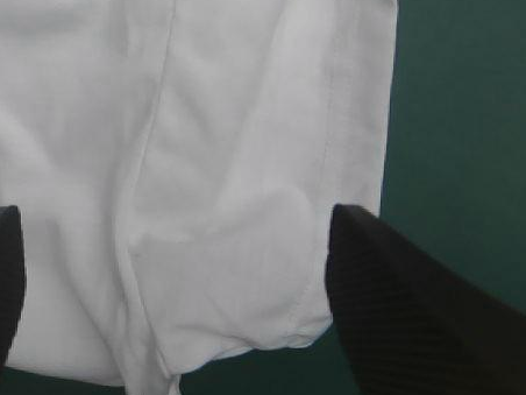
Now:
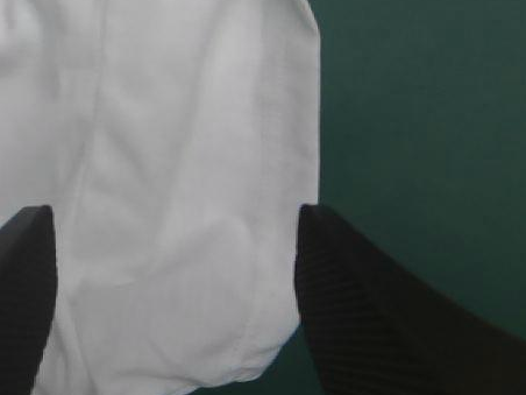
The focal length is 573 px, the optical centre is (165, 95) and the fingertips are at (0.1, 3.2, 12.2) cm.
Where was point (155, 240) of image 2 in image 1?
[216, 202]
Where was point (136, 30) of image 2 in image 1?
out of view
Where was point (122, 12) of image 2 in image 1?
out of view
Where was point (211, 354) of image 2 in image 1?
[267, 317]
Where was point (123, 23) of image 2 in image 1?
out of view
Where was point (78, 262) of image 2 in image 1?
[141, 217]
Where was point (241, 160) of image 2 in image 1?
[305, 130]
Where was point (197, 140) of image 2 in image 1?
[262, 106]
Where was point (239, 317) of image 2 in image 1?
[296, 284]
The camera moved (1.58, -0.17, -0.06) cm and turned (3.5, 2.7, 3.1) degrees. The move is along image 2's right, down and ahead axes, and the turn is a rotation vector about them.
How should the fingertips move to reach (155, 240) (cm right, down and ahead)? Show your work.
In image 1: (216, 202)
Lens distortion: small
Without the rotation = (216, 202) rotated by (-3.5, -2.7, -3.1) degrees = (196, 236)
Disparity in x = 196 - 155 = 41 px
Pixels from centre = 196 - 165 = 31 px
Depth = (focal length * move right - pixels from centre * move ahead) / disparity = (573 * 1.58 - 31 * (-0.06)) / 41 = (905.34 - (-1.86)) / 41 = 907.2 / 41 = 22.1 cm
Right of the camera = (x - centre x) * depth / focal length = (155 - 165) * 22.1 / 573 = -0.4 cm
Down from the camera = (y - centre y) * depth / focal length = (240 - 95) * 22.1 / 573 = 5.6 cm
Offset = (right, down, depth) - fingertips = (-0.4, 5.6, 22.1) - (0.1, 3.2, 12.2) = (-0.5, 2.4, 9.9) cm
Would the fingertips close on that exact spot? no
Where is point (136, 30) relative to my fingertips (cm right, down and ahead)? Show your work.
In image 1: out of view, so can't triangulate
Depth by eye ≈ 21.8 cm
Right of the camera = (x - centre x) * depth / focal length = (136 - 165) * 21.8 / 573 = -1.1 cm
Down from the camera = (y - centre y) * depth / focal length = (30 - 95) * 21.8 / 573 = -2.5 cm
Offset = (right, down, depth) - fingertips = (-1.1, -2.5, 21.8) - (0.1, 3.2, 12.2) = (-1.2, -5.7, 9.6) cm
Would the fingertips close on that exact spot? no
